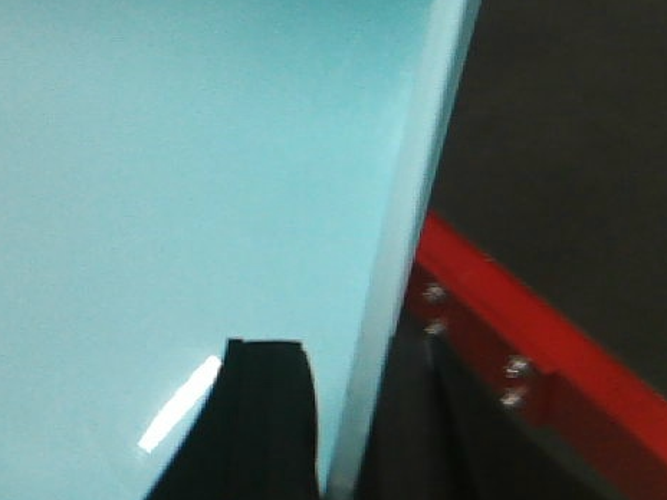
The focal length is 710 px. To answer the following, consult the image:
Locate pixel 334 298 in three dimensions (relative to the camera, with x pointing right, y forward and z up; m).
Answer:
(0.000, 0.183, -0.012)

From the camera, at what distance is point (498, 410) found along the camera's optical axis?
0.090 m

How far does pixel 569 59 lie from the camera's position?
2.038 feet

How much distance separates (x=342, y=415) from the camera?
100 mm

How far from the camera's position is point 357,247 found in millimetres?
185

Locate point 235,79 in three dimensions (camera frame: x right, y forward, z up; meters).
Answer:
(-0.028, 0.202, 0.049)

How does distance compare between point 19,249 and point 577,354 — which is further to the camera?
point 577,354

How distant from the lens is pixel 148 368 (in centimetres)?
19.0

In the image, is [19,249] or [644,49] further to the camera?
[644,49]

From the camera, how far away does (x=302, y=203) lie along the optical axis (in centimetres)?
19.0

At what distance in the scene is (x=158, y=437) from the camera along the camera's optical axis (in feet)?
0.606

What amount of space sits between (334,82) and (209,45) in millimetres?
40

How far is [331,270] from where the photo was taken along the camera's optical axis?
0.185m

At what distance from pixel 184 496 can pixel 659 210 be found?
51.2 centimetres

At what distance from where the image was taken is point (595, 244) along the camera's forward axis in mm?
509

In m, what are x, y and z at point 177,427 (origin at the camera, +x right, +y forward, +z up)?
(-0.039, 0.184, -0.045)

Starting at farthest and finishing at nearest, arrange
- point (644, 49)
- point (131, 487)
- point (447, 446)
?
point (644, 49), point (131, 487), point (447, 446)

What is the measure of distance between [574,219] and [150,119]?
0.394 meters

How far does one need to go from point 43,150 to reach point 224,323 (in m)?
0.079

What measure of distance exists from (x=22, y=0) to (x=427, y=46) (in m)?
0.157

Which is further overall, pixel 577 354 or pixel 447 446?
pixel 577 354

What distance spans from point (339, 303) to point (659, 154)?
1.473 ft

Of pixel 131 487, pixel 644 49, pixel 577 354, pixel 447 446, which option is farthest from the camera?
pixel 644 49
